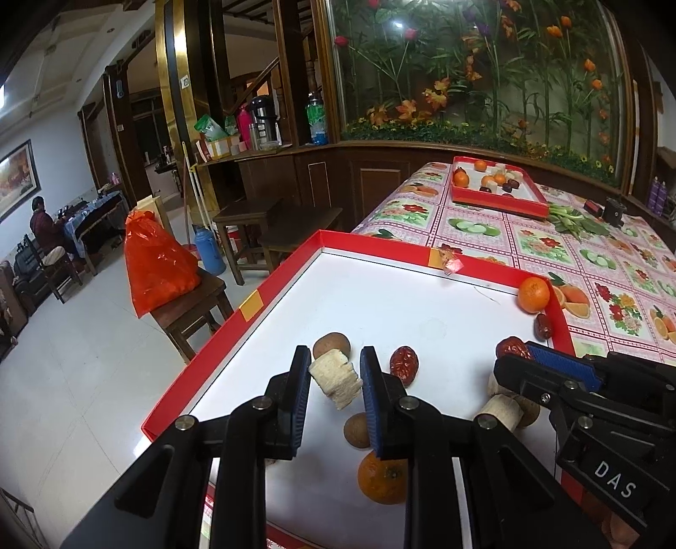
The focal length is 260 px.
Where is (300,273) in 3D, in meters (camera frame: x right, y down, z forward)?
(-0.036, -0.013, 0.267)

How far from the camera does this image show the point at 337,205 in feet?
5.03

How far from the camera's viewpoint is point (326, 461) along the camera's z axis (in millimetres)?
125

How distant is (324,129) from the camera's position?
4.173 ft

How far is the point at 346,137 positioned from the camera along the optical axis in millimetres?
1320

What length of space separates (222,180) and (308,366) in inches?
81.49

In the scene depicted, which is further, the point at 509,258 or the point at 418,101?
the point at 418,101

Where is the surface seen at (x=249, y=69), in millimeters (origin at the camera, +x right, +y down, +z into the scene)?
(-1696, -4289, 3627)

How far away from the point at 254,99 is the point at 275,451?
6.314ft

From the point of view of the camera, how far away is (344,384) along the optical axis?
0.10m

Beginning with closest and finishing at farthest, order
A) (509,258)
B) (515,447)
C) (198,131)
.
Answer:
1. (515,447)
2. (509,258)
3. (198,131)

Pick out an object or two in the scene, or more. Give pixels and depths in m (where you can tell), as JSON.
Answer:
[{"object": "red-rimmed white tray", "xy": [372, 241], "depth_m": 0.274}, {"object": "wrinkled red date", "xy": [512, 348], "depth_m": 0.115}, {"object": "mandarin", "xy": [382, 477], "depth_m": 0.094}, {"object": "pale beige chunk", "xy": [336, 380], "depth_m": 0.104}, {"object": "brown round fruit", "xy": [332, 342]}, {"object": "orange plastic bag", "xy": [156, 265], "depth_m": 0.667}]

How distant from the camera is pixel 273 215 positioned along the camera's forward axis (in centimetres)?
133.2

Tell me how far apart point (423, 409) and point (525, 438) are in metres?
0.12

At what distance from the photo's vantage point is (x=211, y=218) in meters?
1.87

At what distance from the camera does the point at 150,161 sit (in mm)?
3682

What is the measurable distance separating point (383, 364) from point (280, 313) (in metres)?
0.10

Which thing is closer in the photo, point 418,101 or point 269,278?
point 269,278
